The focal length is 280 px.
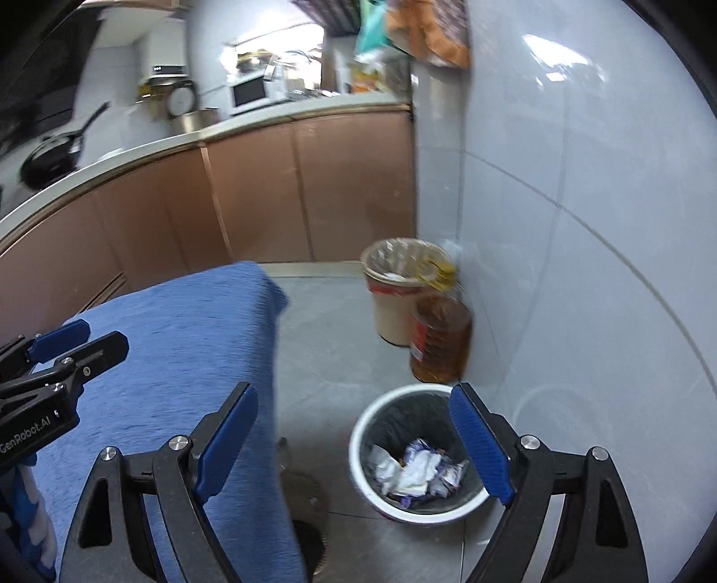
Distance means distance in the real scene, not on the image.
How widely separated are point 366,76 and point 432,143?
789 millimetres

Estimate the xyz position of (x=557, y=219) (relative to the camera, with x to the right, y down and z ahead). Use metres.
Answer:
(0.236, -0.108, 0.243)

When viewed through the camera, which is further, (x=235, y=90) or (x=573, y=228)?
(x=235, y=90)

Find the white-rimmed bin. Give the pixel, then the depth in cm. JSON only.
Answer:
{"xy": [417, 453], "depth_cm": 48.3}

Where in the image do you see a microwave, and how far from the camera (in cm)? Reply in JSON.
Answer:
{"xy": [258, 92], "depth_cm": 116.3}

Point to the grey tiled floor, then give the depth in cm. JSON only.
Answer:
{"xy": [332, 350], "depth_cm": 93.1}

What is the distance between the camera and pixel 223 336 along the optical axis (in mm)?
315

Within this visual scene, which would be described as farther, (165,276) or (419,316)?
(165,276)

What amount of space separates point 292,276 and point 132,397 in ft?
3.675

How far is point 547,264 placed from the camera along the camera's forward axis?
28.0 centimetres

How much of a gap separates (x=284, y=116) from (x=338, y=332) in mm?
864

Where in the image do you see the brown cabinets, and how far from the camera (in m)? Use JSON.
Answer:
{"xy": [269, 193], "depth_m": 1.061}

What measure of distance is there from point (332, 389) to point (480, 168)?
726mm

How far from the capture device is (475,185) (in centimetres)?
59.7

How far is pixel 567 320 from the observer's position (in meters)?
0.232

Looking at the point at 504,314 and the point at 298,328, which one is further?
the point at 298,328

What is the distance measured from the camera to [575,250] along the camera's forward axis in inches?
8.35

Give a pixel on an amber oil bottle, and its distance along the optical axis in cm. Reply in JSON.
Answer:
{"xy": [442, 337], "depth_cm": 66.5}

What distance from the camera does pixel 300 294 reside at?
120.8 cm

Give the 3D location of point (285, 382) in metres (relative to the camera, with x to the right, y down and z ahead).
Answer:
(-0.215, 0.221, 0.838)

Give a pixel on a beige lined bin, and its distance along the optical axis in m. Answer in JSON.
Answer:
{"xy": [399, 292], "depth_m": 0.745}

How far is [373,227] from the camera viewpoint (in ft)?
3.604

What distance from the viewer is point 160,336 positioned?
32.4cm
